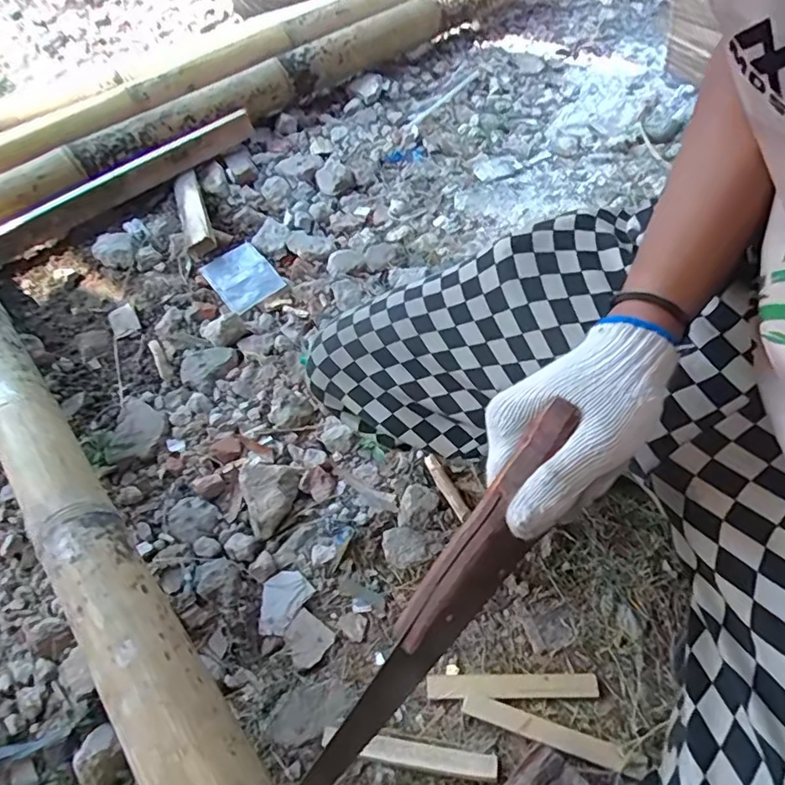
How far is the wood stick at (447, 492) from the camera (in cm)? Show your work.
Endpoints: (427, 456), (466, 519)
True size ≈ 9.5 cm
Size in the image = √((466 - 427)² + (519 - 456)²) = 74 px
Focal length ≈ 550 px
Distance = focal length · true size / size in the image = 550 · 9.5 / 74 = 70.6 cm
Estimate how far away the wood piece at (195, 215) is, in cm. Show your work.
Endpoints: (182, 174), (204, 256)
True size ≈ 16.1 cm
Size in the image = √((204 - 182)² + (256 - 174)²) = 85 px
Distance = focal length · true size / size in the image = 550 · 16.1 / 85 = 104.2 cm
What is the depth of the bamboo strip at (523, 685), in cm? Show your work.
Endpoints: (426, 687), (597, 687)
True size ≈ 17.2 cm
Size in the image = 597 - 426 = 171 px
Distance = focal length · true size / size in the image = 550 · 17.2 / 171 = 55.3 cm
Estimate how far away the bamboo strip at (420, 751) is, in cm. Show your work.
Endpoints: (322, 739), (498, 770)
True size ≈ 17.3 cm
Size in the image = √((498 - 322)² + (770 - 739)²) = 179 px
Distance = focal length · true size / size in the image = 550 · 17.3 / 179 = 53.2 cm
